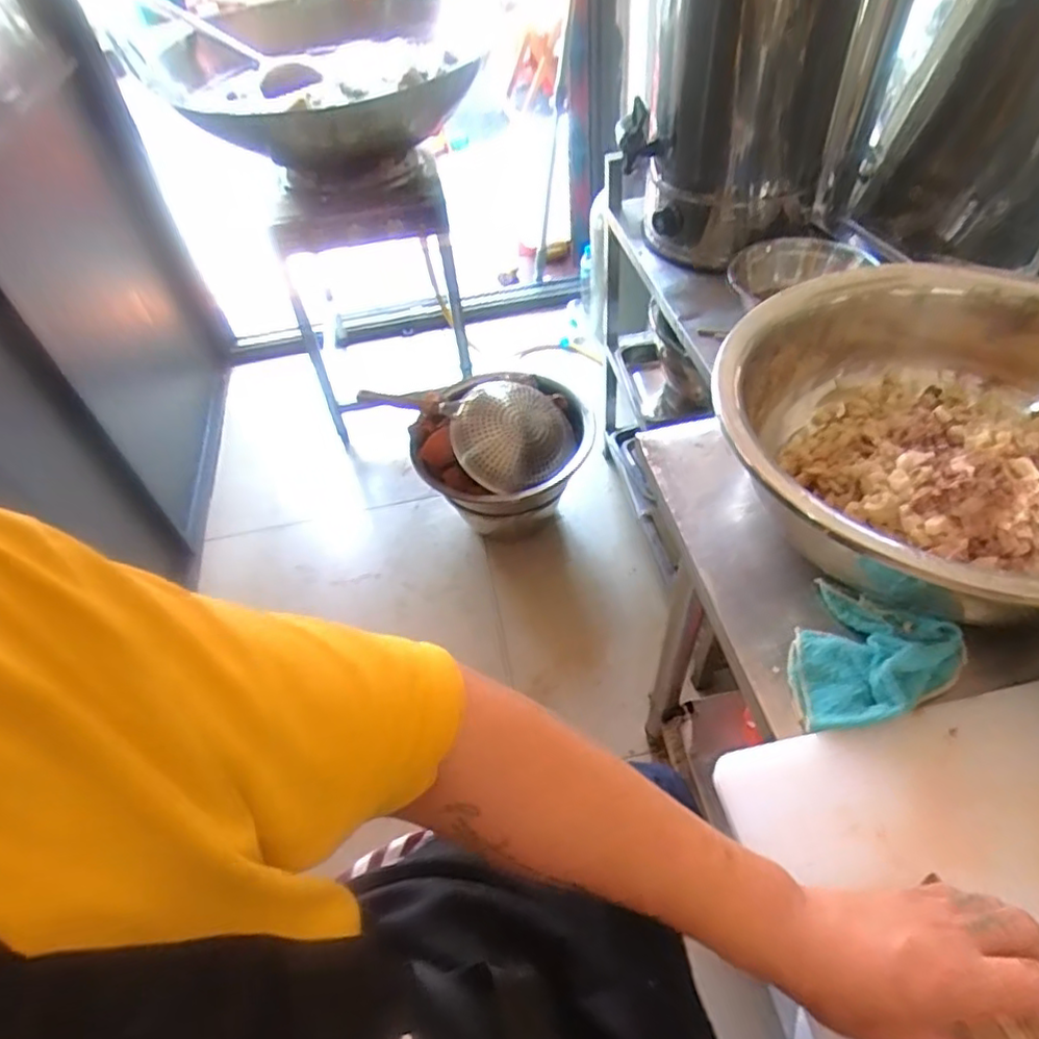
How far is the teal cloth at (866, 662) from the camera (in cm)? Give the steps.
Endpoints: (787, 656), (966, 656)
Physical size ≈ 14.5 cm
Apparent size = 966 - 787 = 179 px
Focal length ≈ 680 px
Depth = focal length × physical size / apparent size = 680 × 14.5 / 179 = 55.1 cm
